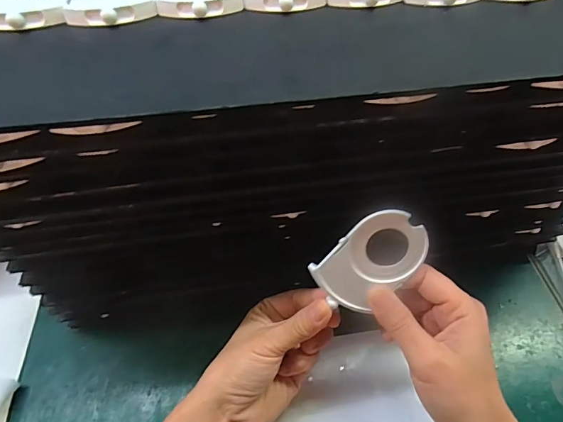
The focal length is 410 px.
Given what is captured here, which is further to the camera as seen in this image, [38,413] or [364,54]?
[38,413]

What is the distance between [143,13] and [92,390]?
305mm

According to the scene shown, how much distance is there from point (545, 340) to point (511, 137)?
0.677ft

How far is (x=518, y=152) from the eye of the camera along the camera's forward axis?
284 mm

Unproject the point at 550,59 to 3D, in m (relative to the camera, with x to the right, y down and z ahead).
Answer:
(0.169, -0.095, 0.239)

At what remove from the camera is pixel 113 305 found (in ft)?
1.299

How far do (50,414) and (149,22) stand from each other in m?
0.319

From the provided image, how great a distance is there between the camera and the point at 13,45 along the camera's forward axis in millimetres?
278

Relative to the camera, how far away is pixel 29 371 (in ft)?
1.245

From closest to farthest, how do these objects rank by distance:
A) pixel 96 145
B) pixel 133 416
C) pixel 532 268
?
1. pixel 96 145
2. pixel 133 416
3. pixel 532 268

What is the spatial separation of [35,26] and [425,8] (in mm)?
271

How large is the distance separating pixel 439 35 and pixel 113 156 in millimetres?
223

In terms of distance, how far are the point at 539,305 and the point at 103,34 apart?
439 mm

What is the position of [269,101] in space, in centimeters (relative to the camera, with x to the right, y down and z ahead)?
(-0.6, -6.0, 22.4)

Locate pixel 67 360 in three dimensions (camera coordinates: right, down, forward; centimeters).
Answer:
(-18.9, 13.3, 38.5)

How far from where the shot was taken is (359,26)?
0.907 feet

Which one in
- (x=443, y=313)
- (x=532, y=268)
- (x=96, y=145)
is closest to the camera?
(x=96, y=145)

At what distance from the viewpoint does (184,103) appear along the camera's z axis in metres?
0.227

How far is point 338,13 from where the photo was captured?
0.289 metres

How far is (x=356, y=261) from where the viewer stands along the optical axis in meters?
0.272

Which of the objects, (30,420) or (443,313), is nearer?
(443,313)

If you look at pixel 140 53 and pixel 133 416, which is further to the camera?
pixel 133 416

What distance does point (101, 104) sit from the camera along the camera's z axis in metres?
0.231
